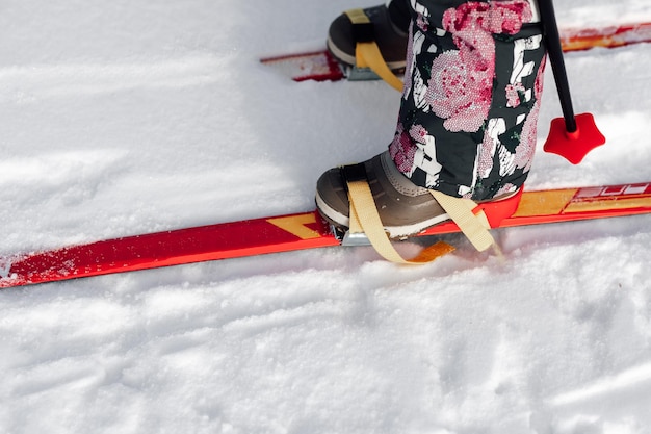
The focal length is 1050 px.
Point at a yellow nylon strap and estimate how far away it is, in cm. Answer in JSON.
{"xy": [376, 228], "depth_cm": 101.0}
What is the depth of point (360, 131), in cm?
113.4
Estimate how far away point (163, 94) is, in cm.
115.1
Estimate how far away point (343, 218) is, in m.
1.02
